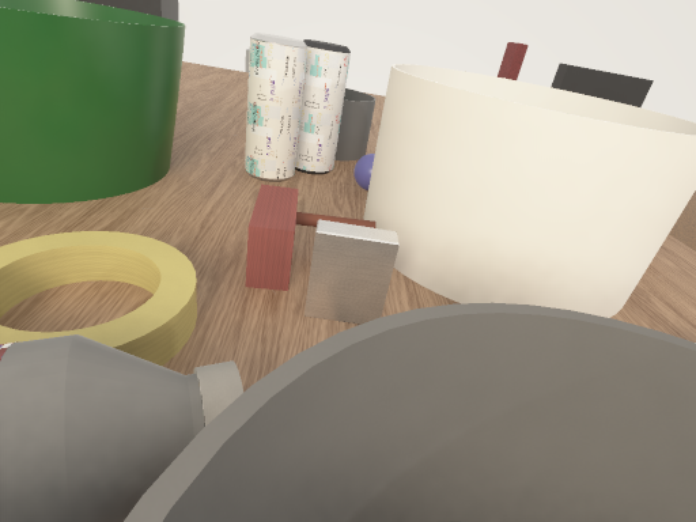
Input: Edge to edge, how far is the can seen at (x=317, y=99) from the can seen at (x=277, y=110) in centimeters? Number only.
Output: 0.9
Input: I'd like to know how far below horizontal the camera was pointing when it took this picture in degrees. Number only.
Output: 29
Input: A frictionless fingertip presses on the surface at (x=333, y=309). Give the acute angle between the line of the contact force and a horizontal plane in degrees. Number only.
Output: 0
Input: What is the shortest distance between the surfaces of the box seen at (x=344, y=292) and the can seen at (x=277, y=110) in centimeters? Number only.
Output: 20.7
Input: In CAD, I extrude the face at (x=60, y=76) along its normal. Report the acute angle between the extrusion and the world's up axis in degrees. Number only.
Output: 82
